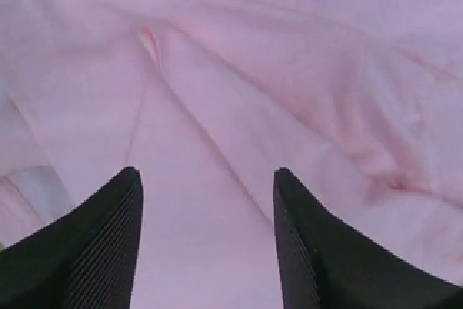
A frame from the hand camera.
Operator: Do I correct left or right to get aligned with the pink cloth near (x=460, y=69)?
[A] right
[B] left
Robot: [A] right
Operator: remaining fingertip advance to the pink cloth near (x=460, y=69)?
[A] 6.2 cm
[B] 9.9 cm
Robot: [B] 9.9 cm
